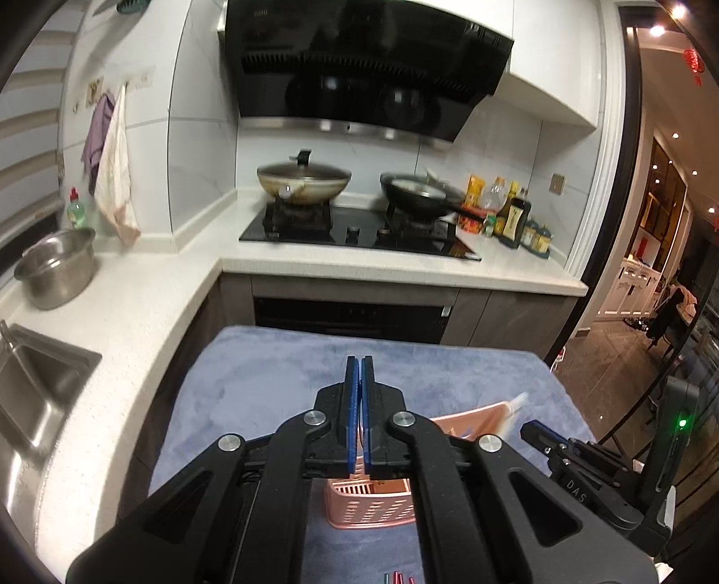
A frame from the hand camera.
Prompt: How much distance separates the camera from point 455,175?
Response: Its depth is about 1171 mm.

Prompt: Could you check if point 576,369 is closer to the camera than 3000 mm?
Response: Yes.

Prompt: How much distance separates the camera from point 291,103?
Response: Roughly 843 mm.

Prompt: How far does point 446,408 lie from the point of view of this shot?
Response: The depth is 398 mm.

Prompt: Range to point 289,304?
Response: Its depth is about 748 mm.

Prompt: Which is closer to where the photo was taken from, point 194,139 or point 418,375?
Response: Point 418,375 is closest.

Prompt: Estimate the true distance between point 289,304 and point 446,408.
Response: My estimate is 505 mm.

